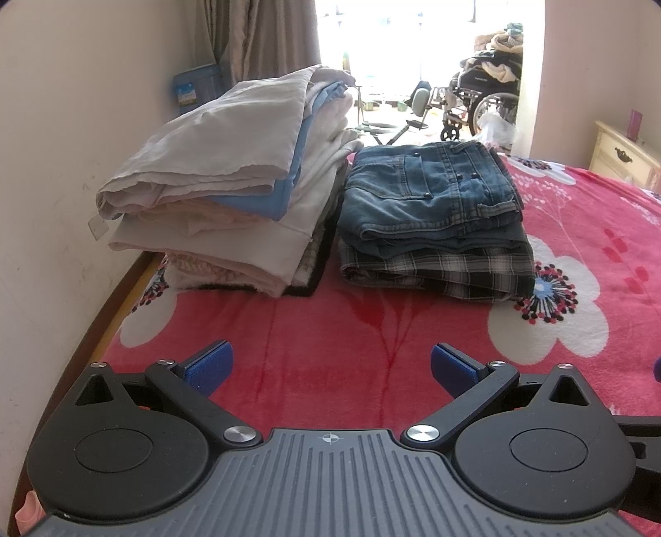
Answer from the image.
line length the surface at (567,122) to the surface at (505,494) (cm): 193.4
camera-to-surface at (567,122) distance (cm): 120.0
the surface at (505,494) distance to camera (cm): 3.9
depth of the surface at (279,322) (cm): 34.7
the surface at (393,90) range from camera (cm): 273.8
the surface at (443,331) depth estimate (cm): 32.4
